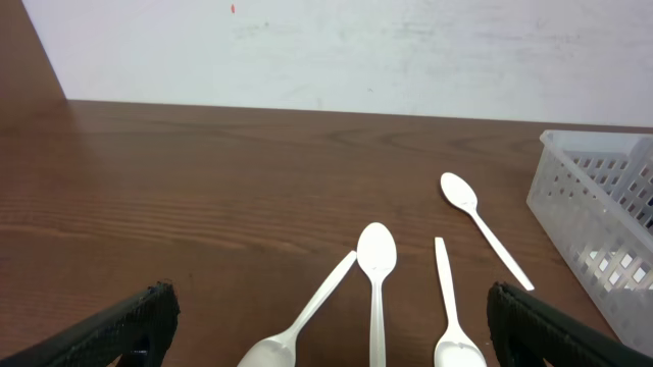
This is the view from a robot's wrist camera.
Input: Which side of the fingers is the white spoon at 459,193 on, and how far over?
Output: 156 millimetres right
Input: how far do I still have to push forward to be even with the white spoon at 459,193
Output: about 279 millimetres
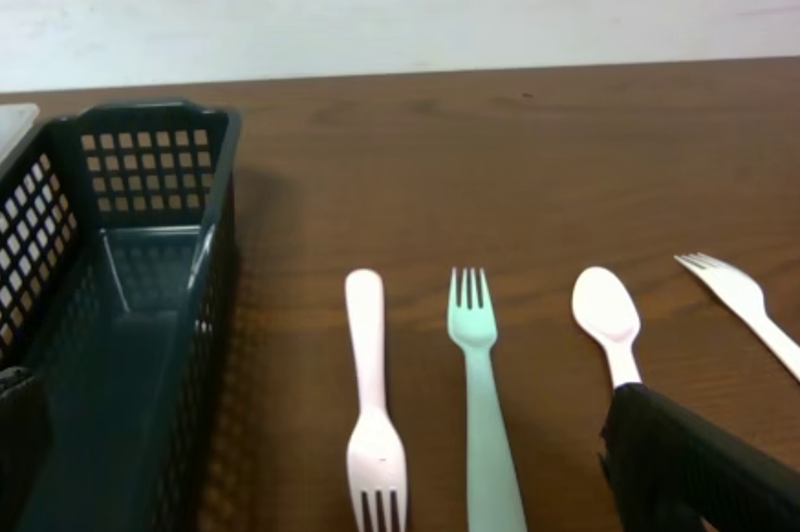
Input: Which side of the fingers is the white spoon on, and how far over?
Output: 153 millimetres right
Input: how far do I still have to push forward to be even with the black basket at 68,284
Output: about 241 millimetres
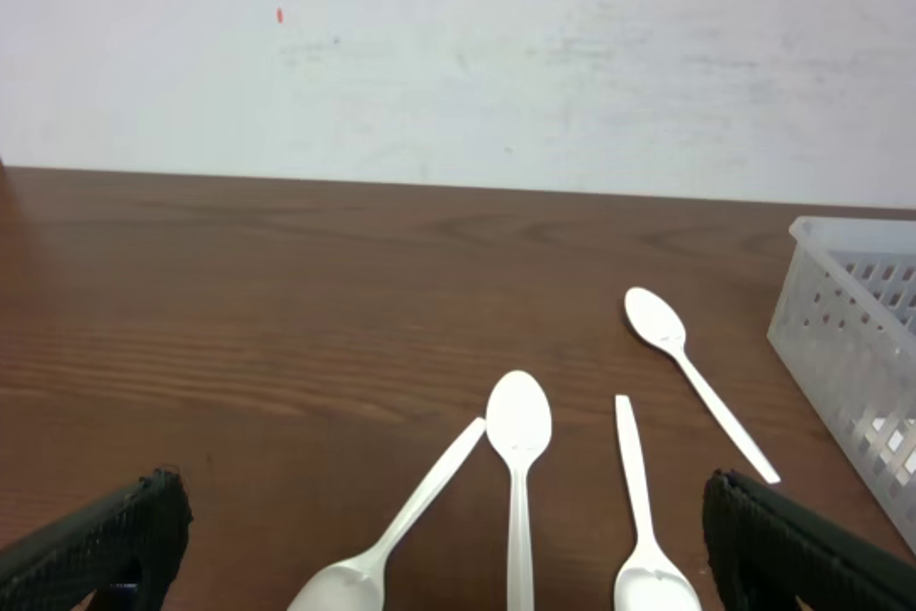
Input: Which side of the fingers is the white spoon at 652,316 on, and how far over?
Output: 153 millimetres right
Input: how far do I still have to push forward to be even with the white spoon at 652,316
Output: about 283 millimetres
